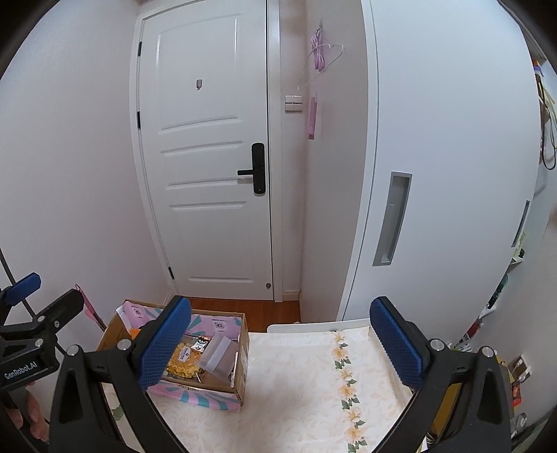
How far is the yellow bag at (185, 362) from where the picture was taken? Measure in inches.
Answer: Roughly 13.8 in.
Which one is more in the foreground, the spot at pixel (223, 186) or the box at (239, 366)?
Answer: The box at (239, 366) is nearer the lens.
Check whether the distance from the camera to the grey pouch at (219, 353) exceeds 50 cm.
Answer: no
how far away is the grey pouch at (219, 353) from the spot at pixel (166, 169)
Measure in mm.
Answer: Close to 1072 mm.
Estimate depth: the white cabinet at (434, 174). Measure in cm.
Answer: About 31.6 cm from the camera.
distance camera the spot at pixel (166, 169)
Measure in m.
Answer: The depth is 1.069 m.
